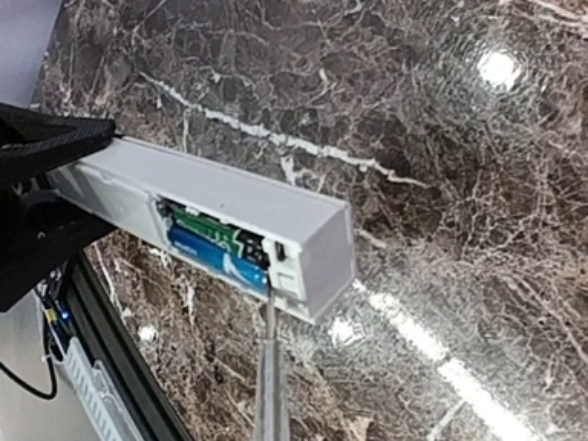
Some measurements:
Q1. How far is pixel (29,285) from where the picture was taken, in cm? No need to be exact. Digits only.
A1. 20

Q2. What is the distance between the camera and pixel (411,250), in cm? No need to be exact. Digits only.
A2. 24

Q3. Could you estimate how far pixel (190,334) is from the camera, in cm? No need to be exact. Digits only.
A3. 35

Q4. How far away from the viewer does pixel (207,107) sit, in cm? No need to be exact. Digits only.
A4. 35

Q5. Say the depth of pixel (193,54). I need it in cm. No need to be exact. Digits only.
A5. 36

